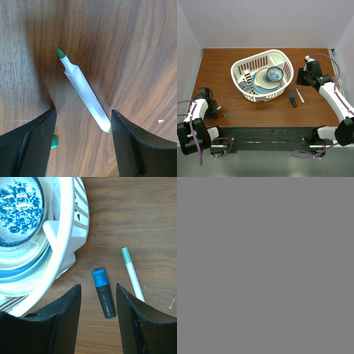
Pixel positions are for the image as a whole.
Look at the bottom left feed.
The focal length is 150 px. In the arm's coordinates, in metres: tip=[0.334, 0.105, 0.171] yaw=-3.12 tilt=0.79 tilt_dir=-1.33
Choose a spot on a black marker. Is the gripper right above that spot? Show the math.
Black marker: at (104, 297)
Where the gripper would land: (115, 270)
Offset right in the image ≈ -0.021 m
Offset up in the image ≈ -0.055 m
Image right, in the arm's axes = (cos(yaw), sin(yaw)) = (cos(-3.12), sin(-3.12)) = (-1.000, -0.022)
Image up, in the arm's axes = (-sin(yaw), cos(yaw)) = (0.022, -1.000)
Move = offset right · image right + offset up · image up = -0.021 · (-1.000, -0.022) + (-0.055) · (0.022, -1.000) = (0.020, 0.055) m
Goal = tip + move = (0.334, 0.105) + (0.020, 0.055) = (0.354, 0.160) m
Distance to move = √(0.020² + 0.055²) = 0.059 m
Lined up (within 0.02 m)? 0.059 ≥ 0.02, so no
